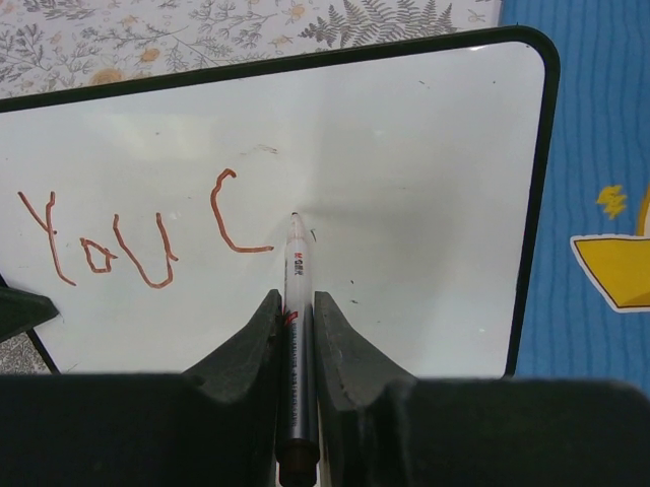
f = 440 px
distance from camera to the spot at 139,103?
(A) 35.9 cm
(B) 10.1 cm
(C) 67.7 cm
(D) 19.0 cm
(D) 19.0 cm

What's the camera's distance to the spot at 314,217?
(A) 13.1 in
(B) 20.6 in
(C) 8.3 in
(C) 8.3 in

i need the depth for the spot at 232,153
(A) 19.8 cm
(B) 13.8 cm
(A) 19.8 cm

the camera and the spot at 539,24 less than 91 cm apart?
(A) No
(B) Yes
(B) Yes

